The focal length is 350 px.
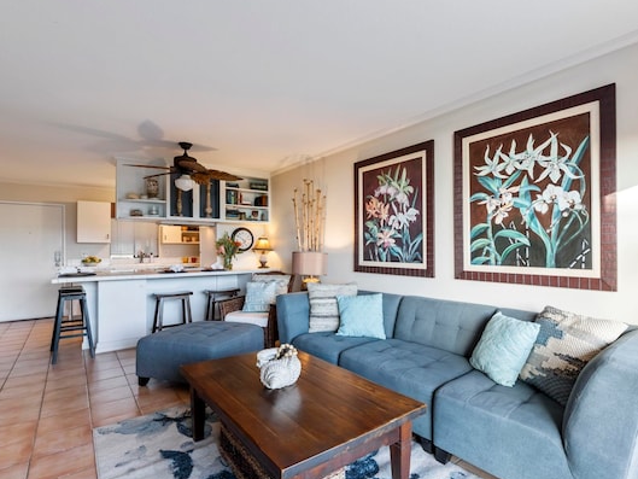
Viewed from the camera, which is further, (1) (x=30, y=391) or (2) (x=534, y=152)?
(1) (x=30, y=391)

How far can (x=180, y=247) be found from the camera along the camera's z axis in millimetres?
7505

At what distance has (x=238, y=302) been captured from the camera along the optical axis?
14.0 feet

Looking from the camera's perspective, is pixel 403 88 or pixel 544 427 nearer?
pixel 544 427

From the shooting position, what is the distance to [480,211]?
9.10 feet

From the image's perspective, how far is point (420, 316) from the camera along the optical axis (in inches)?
115

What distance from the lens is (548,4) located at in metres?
1.75

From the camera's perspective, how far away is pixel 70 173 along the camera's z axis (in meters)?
5.57

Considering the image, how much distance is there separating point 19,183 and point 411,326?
6.88 meters

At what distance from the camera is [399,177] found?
3.46 m

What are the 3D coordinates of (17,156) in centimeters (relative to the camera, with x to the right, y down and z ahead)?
(-383, -106, 460)

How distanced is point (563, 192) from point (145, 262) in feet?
22.8

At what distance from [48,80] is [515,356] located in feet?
11.8

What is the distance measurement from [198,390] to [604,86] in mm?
3023

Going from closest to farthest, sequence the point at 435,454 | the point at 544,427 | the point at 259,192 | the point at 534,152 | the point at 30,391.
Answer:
the point at 544,427 < the point at 435,454 < the point at 534,152 < the point at 30,391 < the point at 259,192

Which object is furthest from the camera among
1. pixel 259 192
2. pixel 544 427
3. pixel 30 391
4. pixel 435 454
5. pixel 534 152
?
pixel 259 192

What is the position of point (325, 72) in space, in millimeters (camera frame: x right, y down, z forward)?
(45, -1164, 2473)

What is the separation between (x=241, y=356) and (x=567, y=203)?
2.42 m

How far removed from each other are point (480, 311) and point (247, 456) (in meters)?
1.83

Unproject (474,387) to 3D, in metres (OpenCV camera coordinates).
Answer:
(0.87, 0.83, 1.95)

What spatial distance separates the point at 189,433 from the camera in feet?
7.51

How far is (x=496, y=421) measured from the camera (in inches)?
66.9

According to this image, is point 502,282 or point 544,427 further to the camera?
point 502,282
